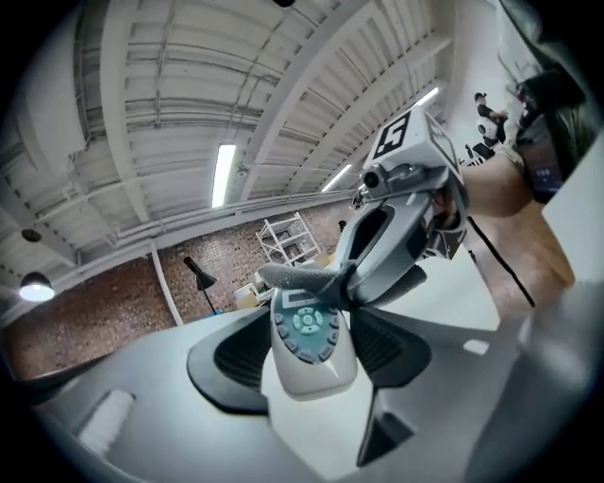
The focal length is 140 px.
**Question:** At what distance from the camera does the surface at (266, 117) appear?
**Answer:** Approx. 1.66 m.

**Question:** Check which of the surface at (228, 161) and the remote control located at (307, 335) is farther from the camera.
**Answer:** The surface at (228, 161).

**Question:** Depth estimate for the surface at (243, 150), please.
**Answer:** Approx. 2.13 m.

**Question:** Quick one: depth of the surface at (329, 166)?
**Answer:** Approx. 4.19 m.

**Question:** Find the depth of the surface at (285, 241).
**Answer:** Approx. 2.99 m.

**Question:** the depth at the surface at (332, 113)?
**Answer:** Approx. 2.28 m.

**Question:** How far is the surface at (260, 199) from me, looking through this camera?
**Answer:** Approx. 3.24 m.

